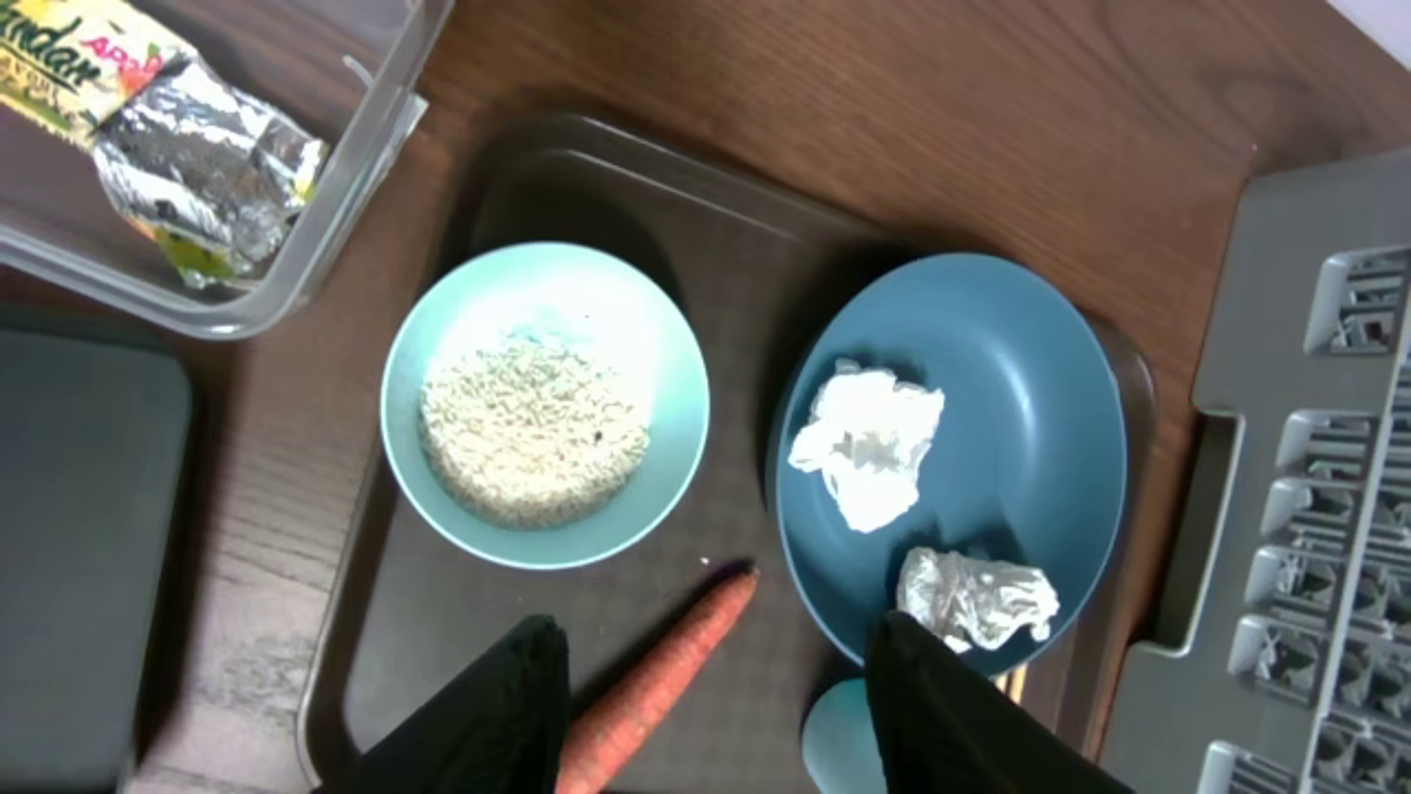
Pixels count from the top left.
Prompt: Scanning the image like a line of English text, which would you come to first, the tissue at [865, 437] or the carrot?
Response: The carrot

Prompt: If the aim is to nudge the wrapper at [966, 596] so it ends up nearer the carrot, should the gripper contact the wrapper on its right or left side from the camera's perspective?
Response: Right

